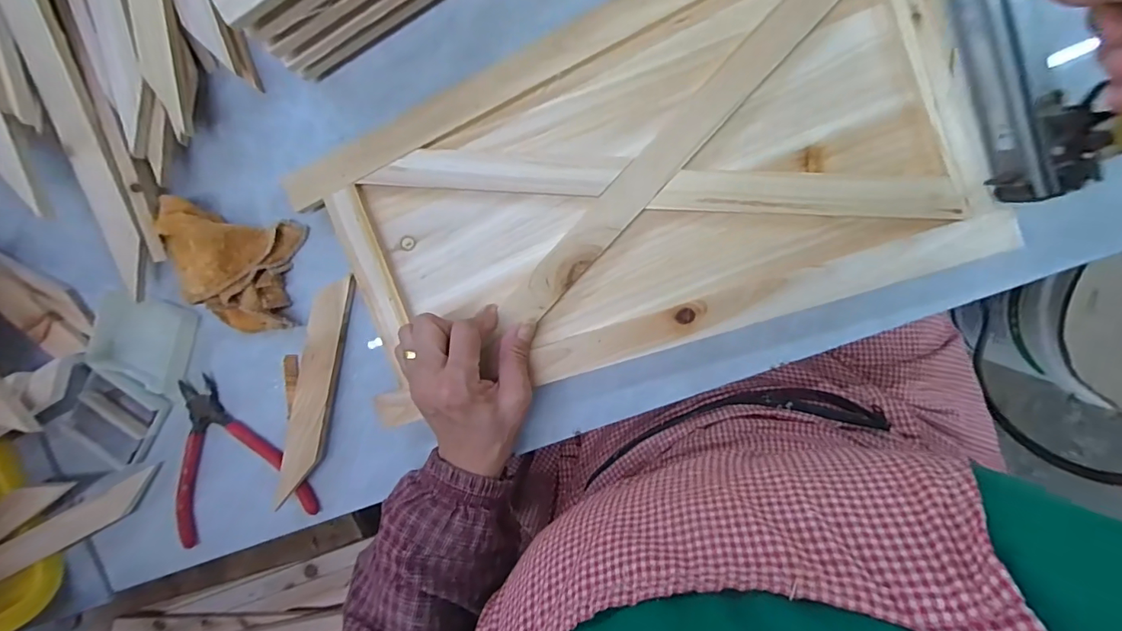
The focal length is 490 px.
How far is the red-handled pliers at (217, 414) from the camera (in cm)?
41.9
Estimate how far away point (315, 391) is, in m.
0.378
